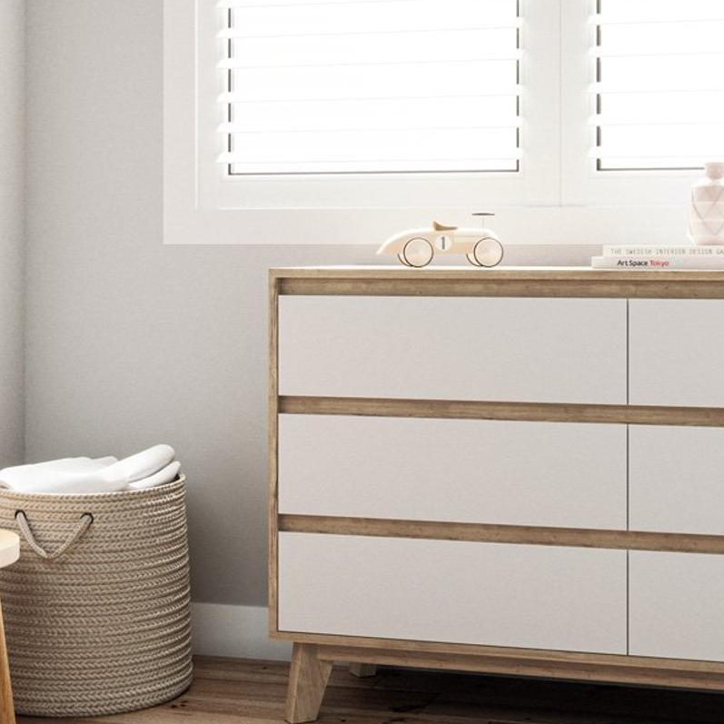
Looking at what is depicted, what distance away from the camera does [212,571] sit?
10.4 ft

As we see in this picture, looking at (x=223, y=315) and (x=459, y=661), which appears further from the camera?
(x=223, y=315)

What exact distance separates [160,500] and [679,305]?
110 cm

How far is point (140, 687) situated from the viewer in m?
2.81

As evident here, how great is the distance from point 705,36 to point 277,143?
0.92 metres

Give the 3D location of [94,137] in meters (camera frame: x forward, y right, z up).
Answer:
(3.24, -0.59, 0.49)

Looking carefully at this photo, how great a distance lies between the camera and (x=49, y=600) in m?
2.78

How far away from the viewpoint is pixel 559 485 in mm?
2491

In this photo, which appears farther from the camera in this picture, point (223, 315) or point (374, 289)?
point (223, 315)

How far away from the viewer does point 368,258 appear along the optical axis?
2993 mm

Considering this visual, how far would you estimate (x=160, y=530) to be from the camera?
2.85m

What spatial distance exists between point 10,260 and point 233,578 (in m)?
0.86

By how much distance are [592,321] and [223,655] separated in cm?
123

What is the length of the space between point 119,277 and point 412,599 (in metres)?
1.08

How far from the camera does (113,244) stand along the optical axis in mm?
3225

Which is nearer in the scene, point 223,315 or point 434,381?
point 434,381

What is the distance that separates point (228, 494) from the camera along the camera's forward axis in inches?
124

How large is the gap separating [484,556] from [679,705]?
547 millimetres

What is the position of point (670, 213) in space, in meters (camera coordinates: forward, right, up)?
(2.77, 0.60, 0.29)

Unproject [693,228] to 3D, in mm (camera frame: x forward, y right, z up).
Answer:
(2576, 602, 243)

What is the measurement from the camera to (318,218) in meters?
3.02
